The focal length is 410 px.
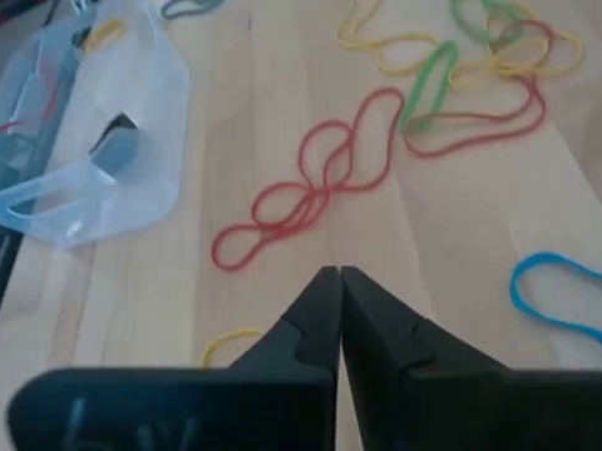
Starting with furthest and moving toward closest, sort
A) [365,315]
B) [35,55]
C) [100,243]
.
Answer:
[35,55]
[100,243]
[365,315]

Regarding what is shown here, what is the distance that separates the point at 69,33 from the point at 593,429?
18.50 inches

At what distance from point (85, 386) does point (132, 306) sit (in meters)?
0.264

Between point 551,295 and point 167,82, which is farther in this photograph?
point 167,82

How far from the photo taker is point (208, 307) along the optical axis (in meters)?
0.254

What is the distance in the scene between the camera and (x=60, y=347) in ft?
0.916

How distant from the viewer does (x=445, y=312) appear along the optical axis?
20.4 cm

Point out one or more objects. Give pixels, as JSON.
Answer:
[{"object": "bin", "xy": [74, 164]}, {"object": "blue band", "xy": [600, 307]}]

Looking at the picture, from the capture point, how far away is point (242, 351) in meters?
0.231

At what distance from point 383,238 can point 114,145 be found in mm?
175

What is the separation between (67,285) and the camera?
1.007 ft

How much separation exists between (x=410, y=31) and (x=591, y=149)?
0.533 feet

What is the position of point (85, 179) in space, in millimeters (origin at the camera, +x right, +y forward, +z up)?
(-138, 259, 29)

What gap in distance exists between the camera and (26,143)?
0.407 metres

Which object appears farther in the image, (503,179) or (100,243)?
(100,243)

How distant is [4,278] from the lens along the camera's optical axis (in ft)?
1.112

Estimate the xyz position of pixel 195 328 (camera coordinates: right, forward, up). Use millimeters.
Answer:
(-65, 249, -63)

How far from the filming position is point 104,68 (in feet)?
1.513
